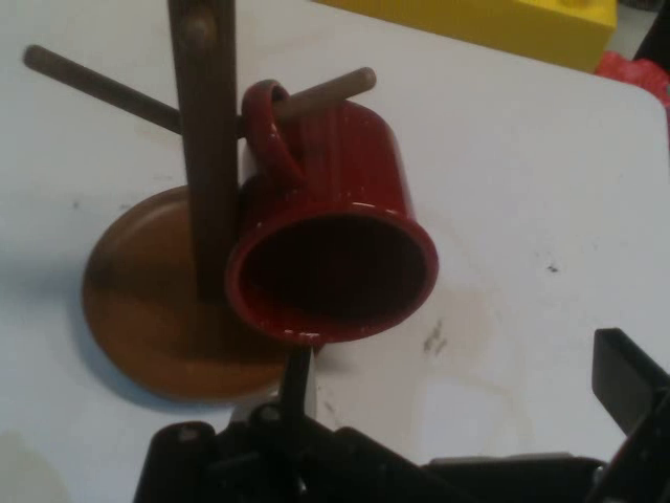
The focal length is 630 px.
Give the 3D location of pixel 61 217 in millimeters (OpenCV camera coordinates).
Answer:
(-171, -21, 398)

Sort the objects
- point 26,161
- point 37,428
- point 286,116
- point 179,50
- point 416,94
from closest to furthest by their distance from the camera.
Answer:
point 179,50 → point 286,116 → point 37,428 → point 26,161 → point 416,94

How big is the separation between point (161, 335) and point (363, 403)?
117 millimetres

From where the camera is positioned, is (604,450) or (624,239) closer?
(604,450)

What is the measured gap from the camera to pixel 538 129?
50.4 cm

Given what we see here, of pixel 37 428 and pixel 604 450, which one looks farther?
pixel 604 450

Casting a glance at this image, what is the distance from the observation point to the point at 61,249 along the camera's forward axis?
38.4 centimetres

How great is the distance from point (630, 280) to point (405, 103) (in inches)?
8.31

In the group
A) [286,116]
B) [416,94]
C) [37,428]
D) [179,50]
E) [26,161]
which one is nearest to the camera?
[179,50]

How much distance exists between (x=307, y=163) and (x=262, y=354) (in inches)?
4.82

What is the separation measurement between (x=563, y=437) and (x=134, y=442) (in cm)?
23.1

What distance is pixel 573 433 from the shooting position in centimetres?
35.8

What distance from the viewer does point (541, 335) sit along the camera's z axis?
393 millimetres

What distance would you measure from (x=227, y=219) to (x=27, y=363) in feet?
0.459

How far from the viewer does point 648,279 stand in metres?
0.430

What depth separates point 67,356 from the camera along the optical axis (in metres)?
0.346

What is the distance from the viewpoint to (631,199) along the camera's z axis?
0.472 meters

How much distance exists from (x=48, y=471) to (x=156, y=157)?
21.3 centimetres

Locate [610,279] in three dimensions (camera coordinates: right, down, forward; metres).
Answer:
(0.183, 0.019, 0.426)

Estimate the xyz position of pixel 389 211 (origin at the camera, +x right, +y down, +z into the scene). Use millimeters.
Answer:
(23, -17, 267)

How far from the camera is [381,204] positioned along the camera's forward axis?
10.54 inches

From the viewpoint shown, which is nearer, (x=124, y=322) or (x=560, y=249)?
(x=124, y=322)

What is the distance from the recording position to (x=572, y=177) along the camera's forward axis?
0.478 metres
